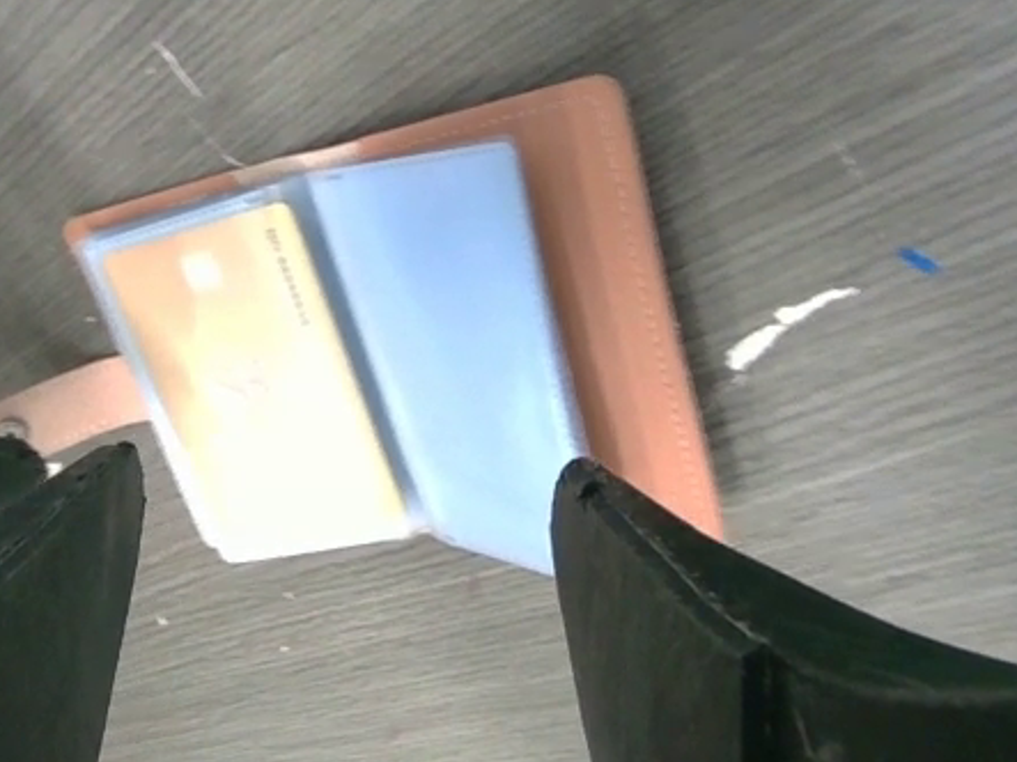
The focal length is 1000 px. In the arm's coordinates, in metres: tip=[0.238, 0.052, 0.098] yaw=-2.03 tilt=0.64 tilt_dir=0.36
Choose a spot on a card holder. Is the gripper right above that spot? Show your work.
Card holder: at (653, 299)
Going straight down, the gripper lands at: (517, 304)
Gap right in the picture ≈ 0.026 m
Gap up in the picture ≈ 0.004 m
Picture right, in the arm's axes = (cos(yaw), sin(yaw)) = (cos(-2.03), sin(-2.03)) = (-0.443, -0.896)
Picture up, in the arm's axes = (-sin(yaw), cos(yaw)) = (0.896, -0.443)
Move = gap right * picture right + gap up * picture up = 0.026 * (-0.443, -0.896) + 0.004 * (0.896, -0.443) = (-0.008, -0.025) m
Target = tip + move = (0.238, 0.052) + (-0.008, -0.025) = (0.230, 0.027) m
Distance to move = sqrt((-0.008)^2 + (-0.025)^2) = 0.026 m
Lined up (within 0.02 m)? 0.026 >= 0.02, so no
